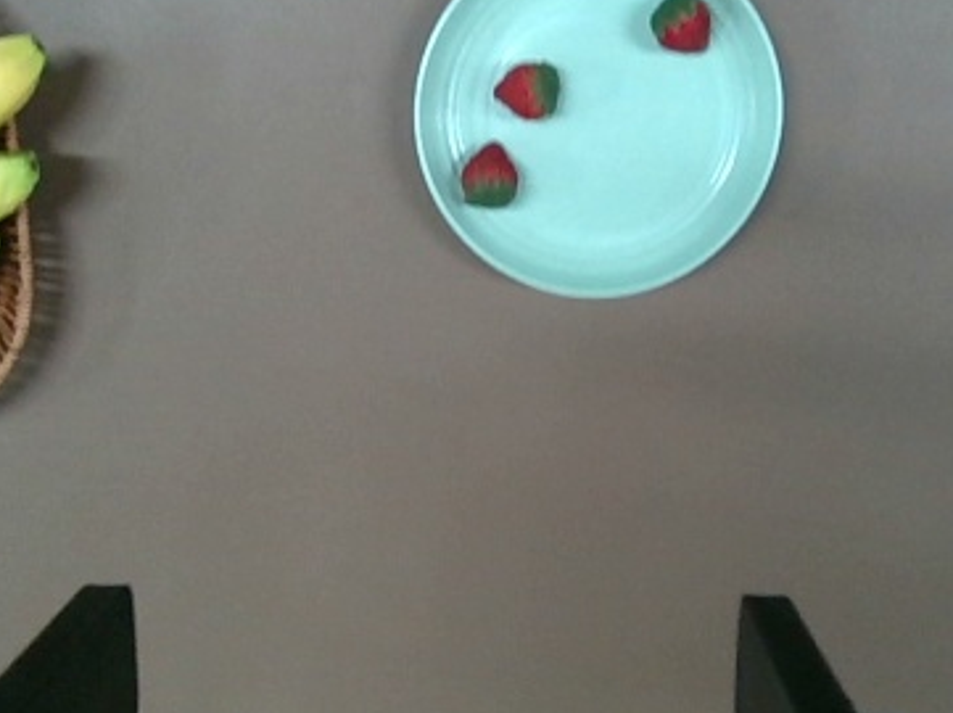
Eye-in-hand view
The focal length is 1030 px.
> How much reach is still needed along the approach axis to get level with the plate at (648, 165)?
42.4 cm
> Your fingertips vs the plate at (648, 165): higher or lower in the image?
lower
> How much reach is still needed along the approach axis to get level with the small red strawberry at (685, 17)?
38.9 cm
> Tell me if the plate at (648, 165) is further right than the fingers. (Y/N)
Y
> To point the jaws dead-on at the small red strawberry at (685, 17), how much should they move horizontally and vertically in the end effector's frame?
10.6 cm to the right; 16.0 cm up
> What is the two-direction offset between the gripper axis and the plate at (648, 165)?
9.2 cm to the right; 8.3 cm up
